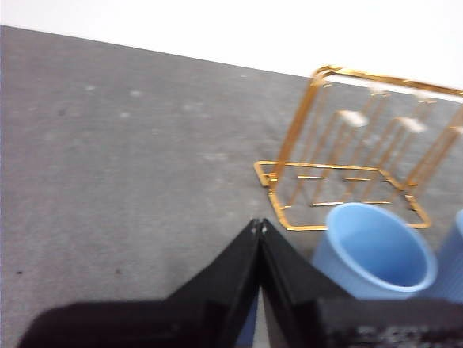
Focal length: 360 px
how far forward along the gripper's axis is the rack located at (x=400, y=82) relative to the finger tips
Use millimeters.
289
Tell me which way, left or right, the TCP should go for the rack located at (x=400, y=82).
right
